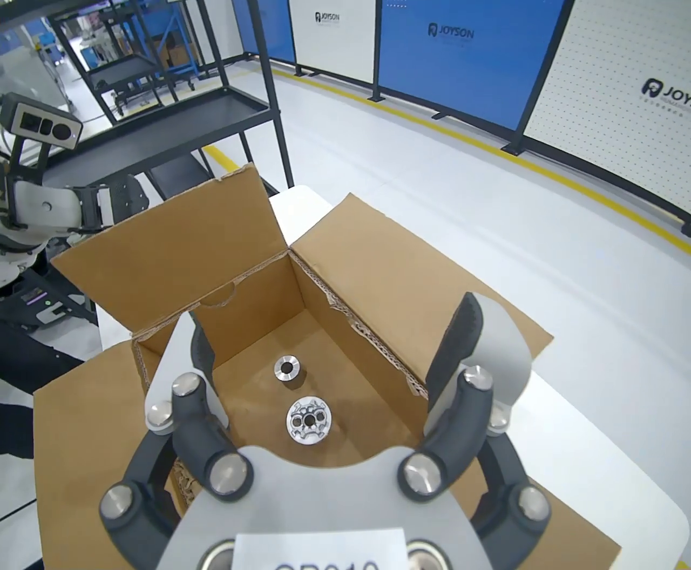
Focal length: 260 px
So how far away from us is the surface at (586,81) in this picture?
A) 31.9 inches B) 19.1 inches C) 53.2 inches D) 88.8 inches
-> C
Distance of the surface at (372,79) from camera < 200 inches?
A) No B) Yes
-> B
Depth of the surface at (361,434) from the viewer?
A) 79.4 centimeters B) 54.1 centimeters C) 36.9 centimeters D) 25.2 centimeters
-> C
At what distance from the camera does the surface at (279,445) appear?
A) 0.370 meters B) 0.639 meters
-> A
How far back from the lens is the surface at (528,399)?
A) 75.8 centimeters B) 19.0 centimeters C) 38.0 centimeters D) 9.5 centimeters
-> C
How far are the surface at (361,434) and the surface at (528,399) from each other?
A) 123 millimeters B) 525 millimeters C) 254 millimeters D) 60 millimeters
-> C
